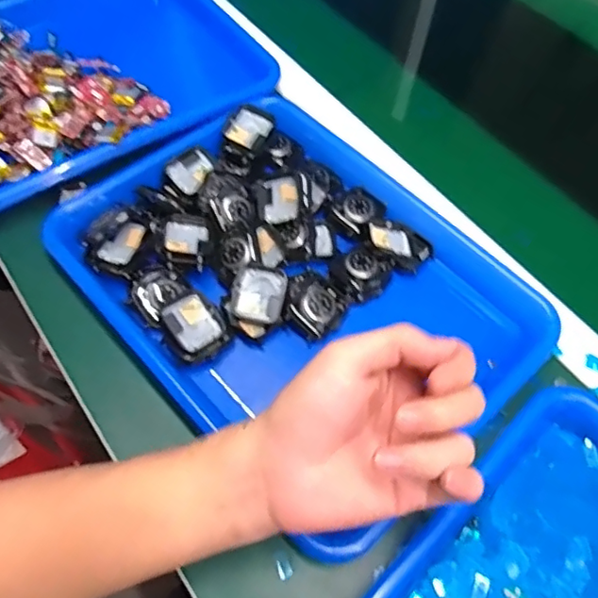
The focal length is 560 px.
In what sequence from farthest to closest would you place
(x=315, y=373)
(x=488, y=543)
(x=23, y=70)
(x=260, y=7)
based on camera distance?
(x=260, y=7), (x=23, y=70), (x=488, y=543), (x=315, y=373)

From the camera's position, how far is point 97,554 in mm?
281

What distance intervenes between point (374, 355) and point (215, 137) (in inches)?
11.86

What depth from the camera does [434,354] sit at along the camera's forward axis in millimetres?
262

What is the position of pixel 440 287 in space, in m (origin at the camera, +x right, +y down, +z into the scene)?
(0.114, -0.009, 0.450)

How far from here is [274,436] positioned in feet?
0.882

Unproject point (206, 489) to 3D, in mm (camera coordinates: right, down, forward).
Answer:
(-46, 93, 275)

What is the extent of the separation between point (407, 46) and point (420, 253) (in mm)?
642

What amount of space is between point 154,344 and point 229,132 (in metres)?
0.202

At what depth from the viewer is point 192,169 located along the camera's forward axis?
477 mm

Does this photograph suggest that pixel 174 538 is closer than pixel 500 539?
Yes

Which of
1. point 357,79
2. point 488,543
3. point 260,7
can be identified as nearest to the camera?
point 488,543

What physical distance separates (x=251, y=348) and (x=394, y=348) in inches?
6.46

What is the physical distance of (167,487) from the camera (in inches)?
11.12

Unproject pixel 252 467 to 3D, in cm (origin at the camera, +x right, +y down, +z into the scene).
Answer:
(-2.2, 8.1, 26.9)

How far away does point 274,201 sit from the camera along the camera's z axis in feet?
1.495

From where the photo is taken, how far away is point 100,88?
488mm

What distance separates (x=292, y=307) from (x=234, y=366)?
6.0 cm

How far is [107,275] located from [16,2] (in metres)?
0.339

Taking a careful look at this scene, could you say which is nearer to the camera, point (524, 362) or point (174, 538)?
point (174, 538)

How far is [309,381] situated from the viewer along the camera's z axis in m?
0.267

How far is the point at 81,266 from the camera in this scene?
0.426 m

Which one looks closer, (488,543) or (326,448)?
(326,448)
